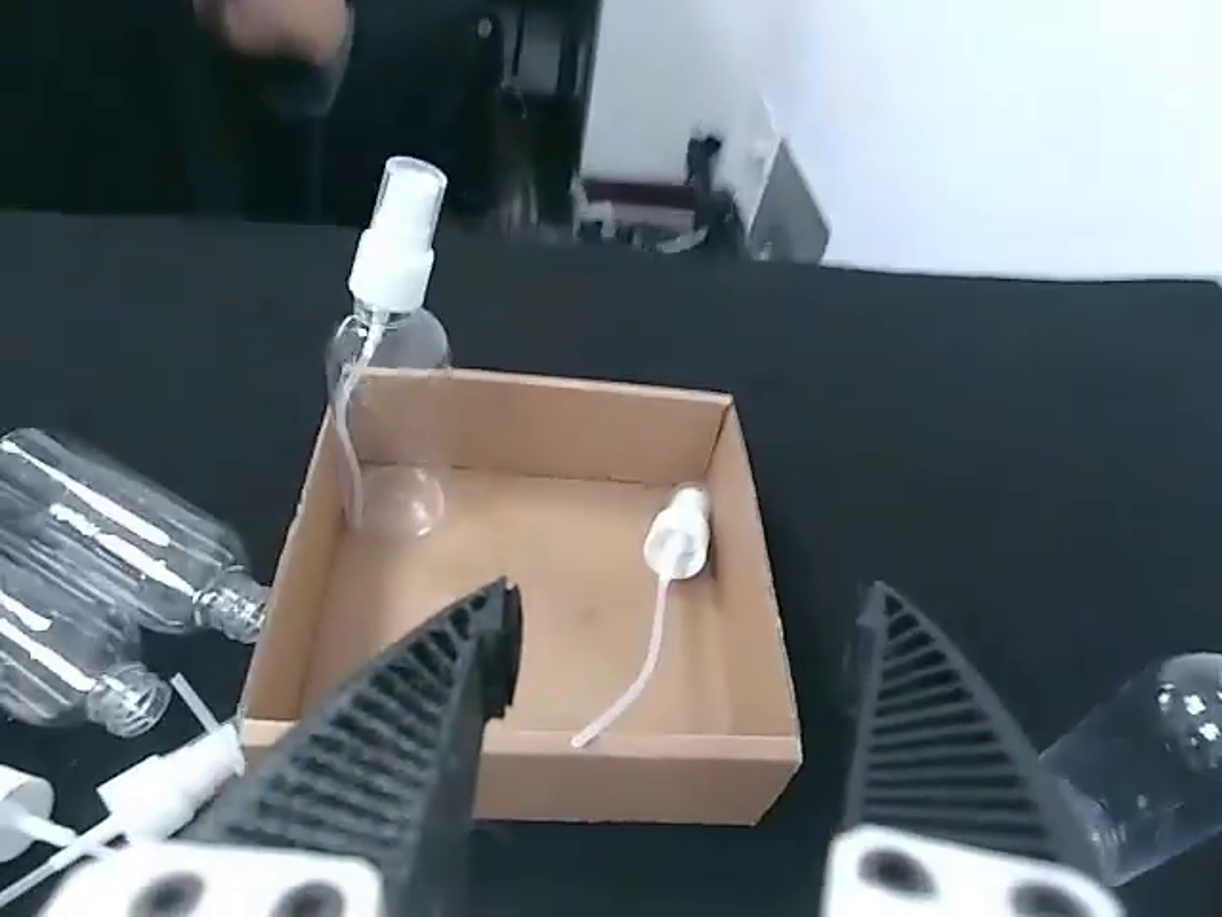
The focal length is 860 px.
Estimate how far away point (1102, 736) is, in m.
0.233
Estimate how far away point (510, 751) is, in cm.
23.1
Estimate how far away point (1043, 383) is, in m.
0.413
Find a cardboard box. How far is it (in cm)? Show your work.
Position in the image: (631, 776)
Edges: (275, 581), (778, 614)
Span in the image = √((778 - 275)² + (614 - 581)²) = 504 px
Actual span ≈ 15.3 cm
Distance from the camera = focal length × actual span / span in the image = 860 × 15.3 / 504 = 26.1 cm
